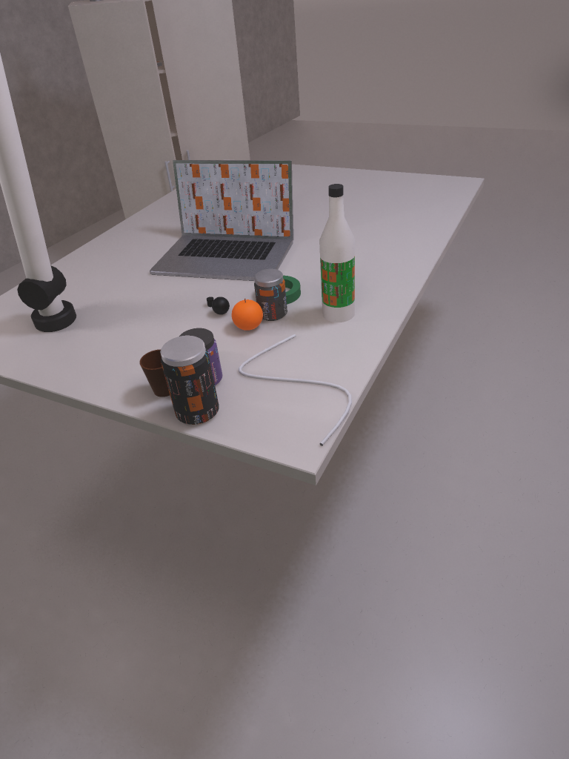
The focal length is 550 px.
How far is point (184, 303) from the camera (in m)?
1.389
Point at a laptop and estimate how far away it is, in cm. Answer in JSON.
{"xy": [230, 219], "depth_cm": 162.8}
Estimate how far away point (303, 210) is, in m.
1.808
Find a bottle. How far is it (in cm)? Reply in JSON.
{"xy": [337, 262], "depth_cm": 116.9}
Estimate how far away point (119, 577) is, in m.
1.595
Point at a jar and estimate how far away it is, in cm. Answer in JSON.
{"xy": [190, 379], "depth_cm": 95.8}
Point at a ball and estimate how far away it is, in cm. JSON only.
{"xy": [220, 305], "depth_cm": 130.3}
